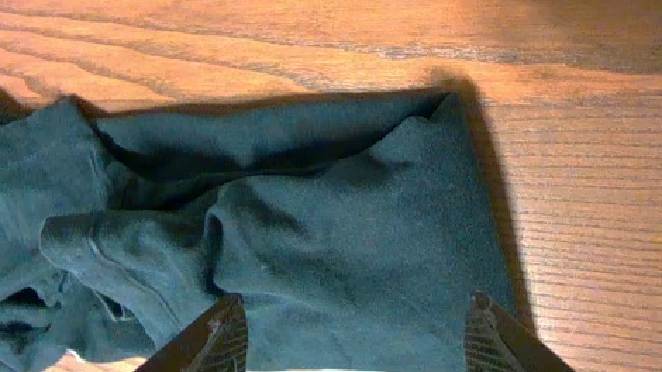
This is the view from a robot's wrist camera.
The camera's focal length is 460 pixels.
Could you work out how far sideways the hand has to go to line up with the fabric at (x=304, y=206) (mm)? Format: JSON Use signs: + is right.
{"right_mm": -22}
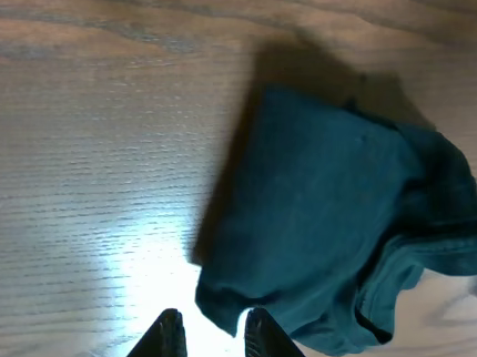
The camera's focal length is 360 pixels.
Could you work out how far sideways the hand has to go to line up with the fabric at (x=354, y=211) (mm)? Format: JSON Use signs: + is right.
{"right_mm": 82}
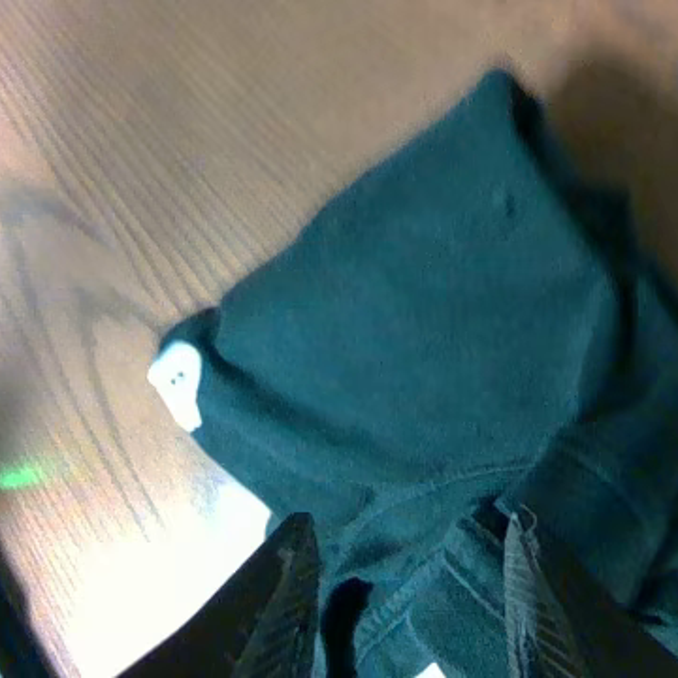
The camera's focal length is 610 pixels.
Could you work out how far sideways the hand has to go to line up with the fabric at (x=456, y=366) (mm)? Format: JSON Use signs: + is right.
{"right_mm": 12}
